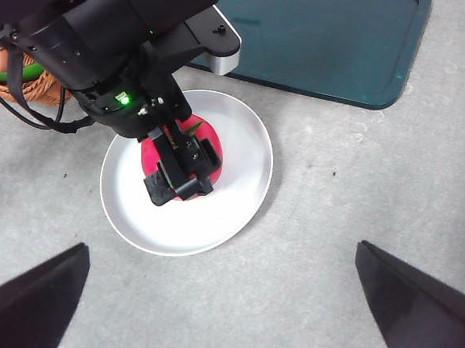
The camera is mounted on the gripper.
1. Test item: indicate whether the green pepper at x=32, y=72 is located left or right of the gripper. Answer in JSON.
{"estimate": "left"}
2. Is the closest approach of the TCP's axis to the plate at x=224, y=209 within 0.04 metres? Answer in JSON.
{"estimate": false}
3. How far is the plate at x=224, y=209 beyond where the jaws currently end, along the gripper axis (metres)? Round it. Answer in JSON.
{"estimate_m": 0.21}
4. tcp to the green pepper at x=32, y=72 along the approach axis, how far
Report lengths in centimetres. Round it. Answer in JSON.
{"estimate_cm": 37}
